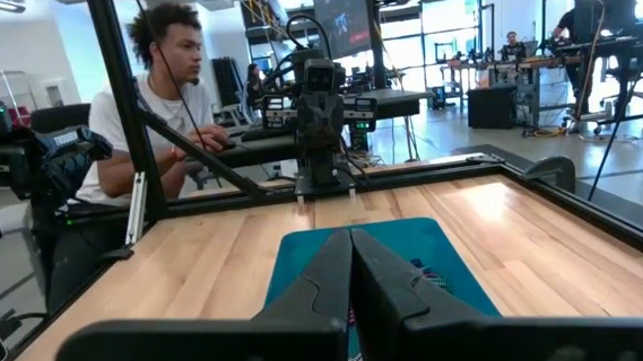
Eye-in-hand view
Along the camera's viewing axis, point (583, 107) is 397.4 centimetres out.
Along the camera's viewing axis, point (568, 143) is 361.9 centimetres out.
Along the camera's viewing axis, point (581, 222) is 52.0 centimetres out.
